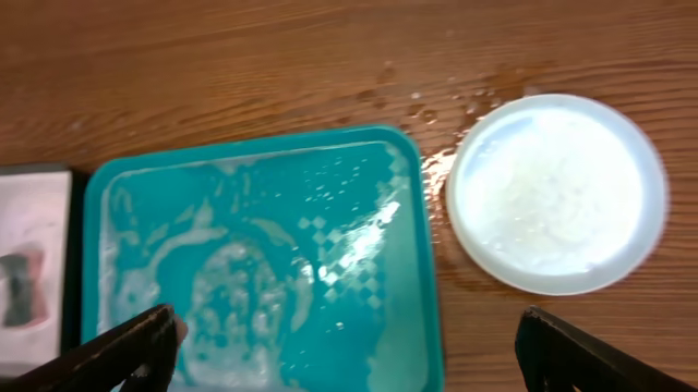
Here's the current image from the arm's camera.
[request] How far ahead, along the approach direction, is the plate at pixel x=557, y=194 from the gripper fingers?
[reply] 0.238 m
[request] How far ahead, along the approach direction, is the turquoise tray at pixel x=391, y=326 from the gripper fingers?
[reply] 0.199 m
[request] Should the end effector go left or right so it's aligned with the turquoise tray at pixel x=391, y=326?
[reply] right
[request] In the wrist camera image, does the gripper need to move up or down to point straight at the turquoise tray at pixel x=391, y=326?
[reply] down
